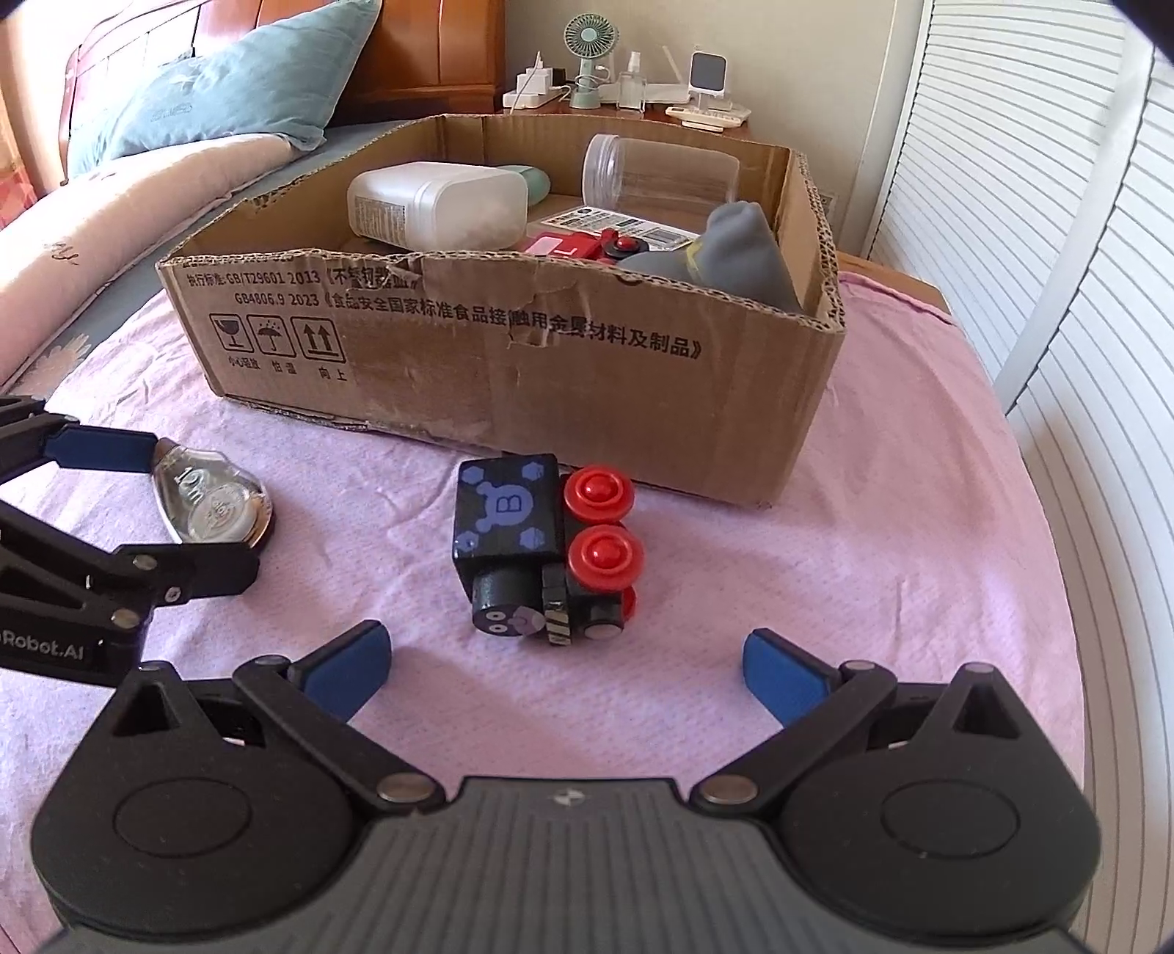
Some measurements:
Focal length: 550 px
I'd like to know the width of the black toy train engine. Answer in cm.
5.0 cm
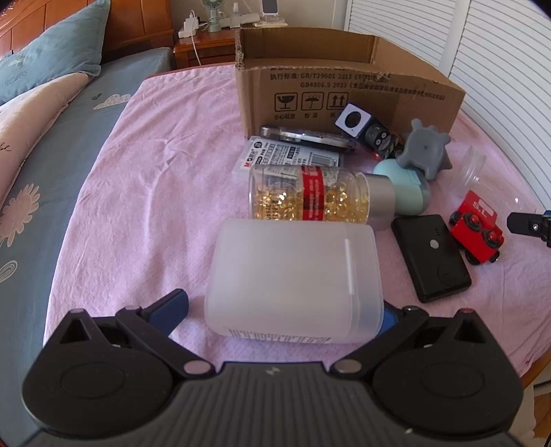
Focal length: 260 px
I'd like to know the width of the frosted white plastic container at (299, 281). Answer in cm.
8.1 cm
